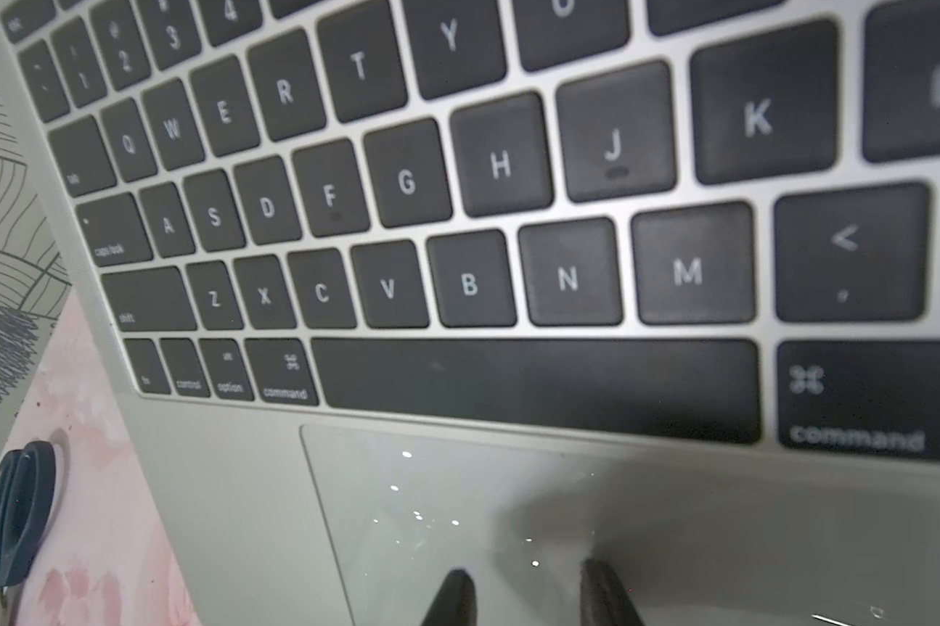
[request] In the wrist view, how should the gripper be shifted to sit in line with the trackpad near (815, 556)? I need it in cm. A rough figure will do. Reply in plain English.
[reply] Shift 5 cm to the right and 2 cm up.
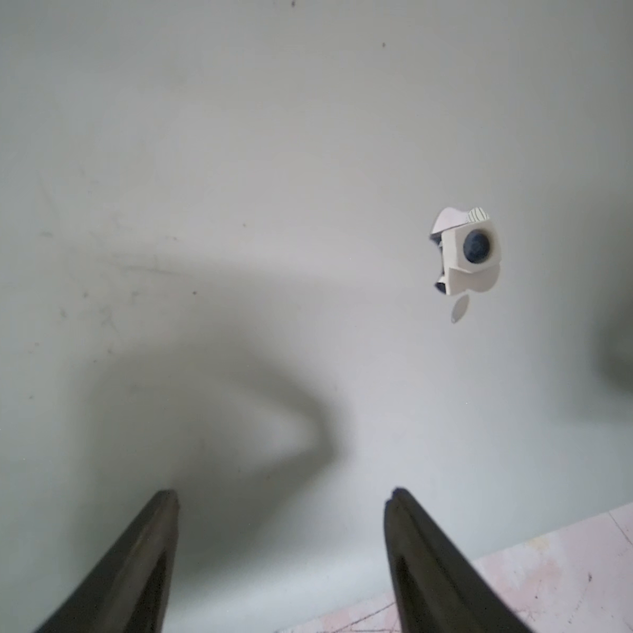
[request] In the wrist view, how should the gripper be shifted to sit in line with the laptop lid near (221, 220)? I need it in cm. A rough figure will do. Reply in plain English.
[reply] Shift 2 cm to the left and 6 cm up.
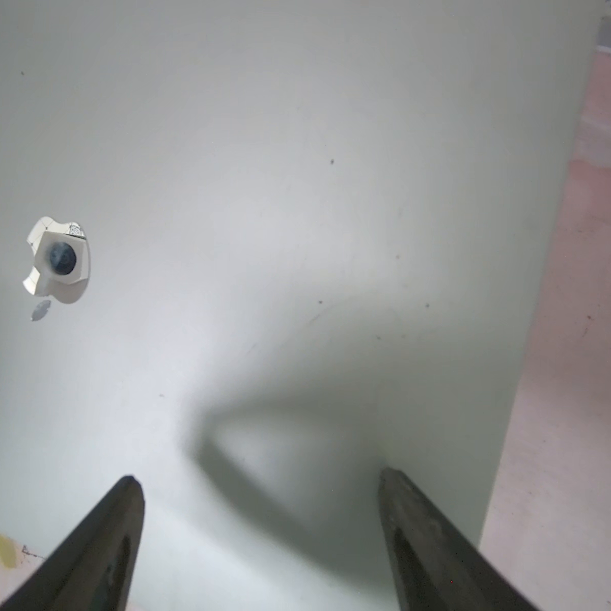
[request] In the wrist view, how should the gripper be shifted to sit in line with the laptop lid near (251, 213)? I need it in cm. A rough figure will do. Reply in plain English.
[reply] Shift 0 cm to the left and 6 cm up.
